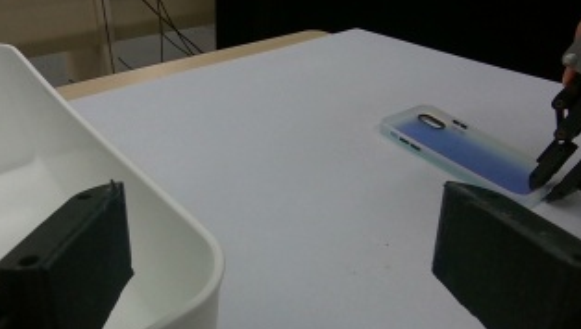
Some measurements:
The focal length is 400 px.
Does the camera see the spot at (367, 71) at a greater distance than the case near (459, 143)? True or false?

true

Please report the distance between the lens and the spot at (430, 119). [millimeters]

It's 442 mm away.

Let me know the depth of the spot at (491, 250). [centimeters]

8.4 cm.

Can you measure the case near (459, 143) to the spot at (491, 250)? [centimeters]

~34.5 cm

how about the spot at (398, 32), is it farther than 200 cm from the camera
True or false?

false

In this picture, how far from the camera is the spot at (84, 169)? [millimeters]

210 mm or so.

